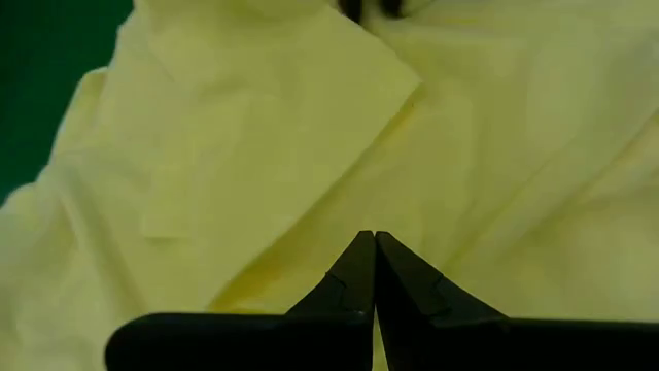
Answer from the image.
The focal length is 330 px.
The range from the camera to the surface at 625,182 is 10 centimeters.
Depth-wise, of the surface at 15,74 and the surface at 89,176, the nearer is the surface at 89,176.
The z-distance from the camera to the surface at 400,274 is 7 centimeters.
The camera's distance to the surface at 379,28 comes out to 13 centimeters.
